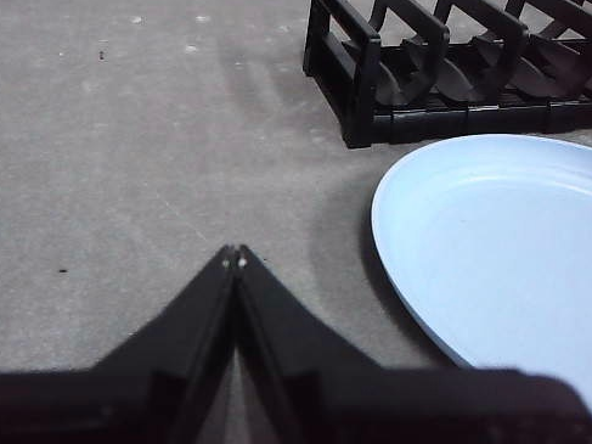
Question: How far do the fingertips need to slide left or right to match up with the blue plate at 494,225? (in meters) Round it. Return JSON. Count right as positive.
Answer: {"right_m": 0.14}

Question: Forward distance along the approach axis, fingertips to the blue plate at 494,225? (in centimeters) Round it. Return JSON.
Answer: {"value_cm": 16}

